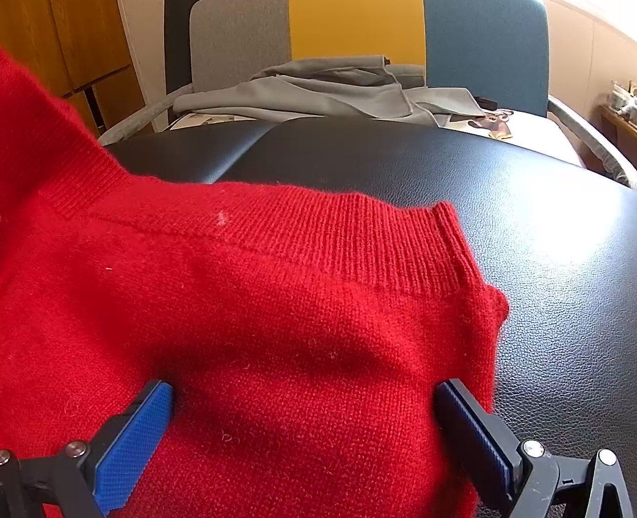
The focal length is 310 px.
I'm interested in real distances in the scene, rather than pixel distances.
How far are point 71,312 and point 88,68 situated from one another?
4.770ft

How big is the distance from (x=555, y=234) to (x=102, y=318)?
305mm

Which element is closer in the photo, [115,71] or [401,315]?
[401,315]

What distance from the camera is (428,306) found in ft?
0.42

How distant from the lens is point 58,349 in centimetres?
10.0

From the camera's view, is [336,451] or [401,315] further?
[401,315]

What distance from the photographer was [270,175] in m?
0.28

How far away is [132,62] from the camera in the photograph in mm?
1109

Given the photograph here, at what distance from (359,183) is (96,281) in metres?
0.21

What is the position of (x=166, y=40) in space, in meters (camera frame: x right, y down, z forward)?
(-0.572, -0.882, 0.884)

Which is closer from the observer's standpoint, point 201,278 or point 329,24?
point 201,278

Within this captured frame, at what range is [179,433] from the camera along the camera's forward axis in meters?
0.09

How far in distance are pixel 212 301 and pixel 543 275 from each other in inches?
7.84

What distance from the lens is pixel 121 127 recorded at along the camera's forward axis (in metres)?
0.67

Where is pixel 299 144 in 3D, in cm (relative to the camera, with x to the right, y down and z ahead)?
(-2.0, -12.9, 33.1)

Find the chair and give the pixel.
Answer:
[354,12]

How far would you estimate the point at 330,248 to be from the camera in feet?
0.48

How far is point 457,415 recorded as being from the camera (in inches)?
3.42
